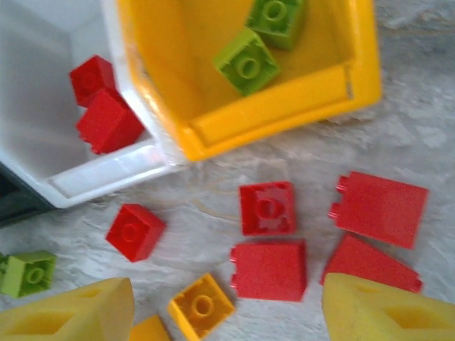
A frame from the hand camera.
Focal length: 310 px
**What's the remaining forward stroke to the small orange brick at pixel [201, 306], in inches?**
3.1in

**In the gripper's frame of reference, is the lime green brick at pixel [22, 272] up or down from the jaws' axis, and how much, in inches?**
4.3in down

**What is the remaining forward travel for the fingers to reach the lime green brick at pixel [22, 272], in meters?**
0.123m

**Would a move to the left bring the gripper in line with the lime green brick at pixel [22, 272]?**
yes

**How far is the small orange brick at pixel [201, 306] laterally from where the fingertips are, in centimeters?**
1.6cm to the left

